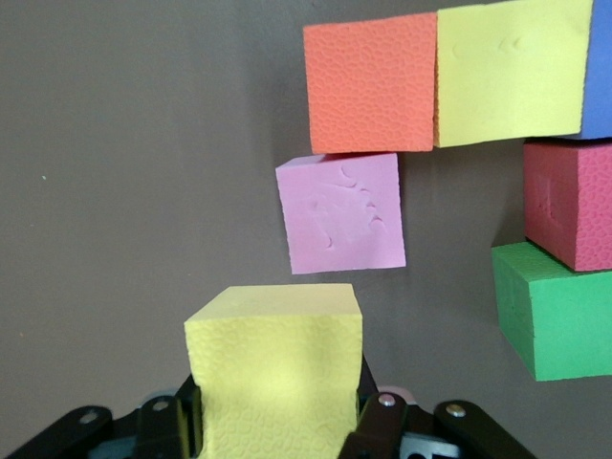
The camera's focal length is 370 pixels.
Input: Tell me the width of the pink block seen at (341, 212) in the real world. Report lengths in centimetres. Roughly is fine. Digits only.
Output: 6
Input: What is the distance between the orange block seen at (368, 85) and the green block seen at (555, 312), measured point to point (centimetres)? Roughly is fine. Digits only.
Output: 15
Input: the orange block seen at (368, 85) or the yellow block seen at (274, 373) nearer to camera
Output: yellow block
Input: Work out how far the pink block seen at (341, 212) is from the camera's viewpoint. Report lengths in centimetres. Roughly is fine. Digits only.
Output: 20
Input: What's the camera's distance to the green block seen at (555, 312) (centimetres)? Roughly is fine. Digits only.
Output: 19
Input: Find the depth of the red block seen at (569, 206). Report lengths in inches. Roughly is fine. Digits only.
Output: 7
